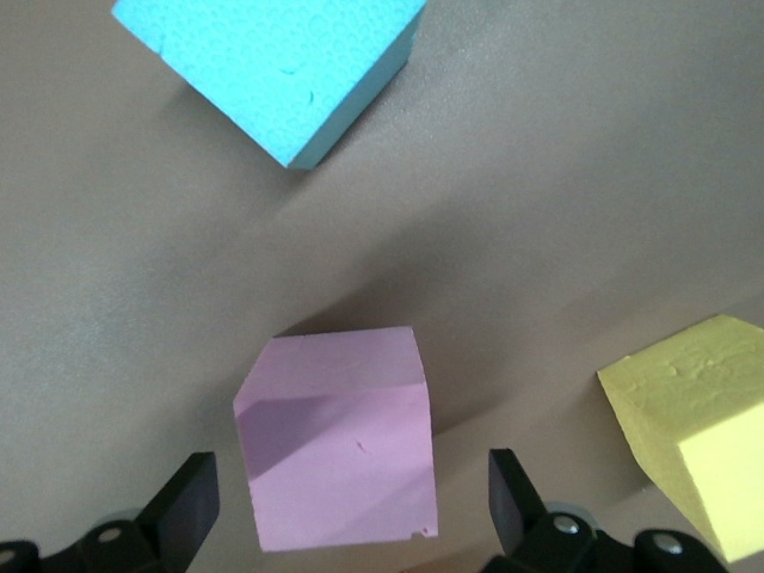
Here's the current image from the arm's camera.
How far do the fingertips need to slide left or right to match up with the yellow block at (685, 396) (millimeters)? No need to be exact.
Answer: right by 126 mm
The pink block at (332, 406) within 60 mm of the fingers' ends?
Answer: yep
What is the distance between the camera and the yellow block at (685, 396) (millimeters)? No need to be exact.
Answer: about 175 mm
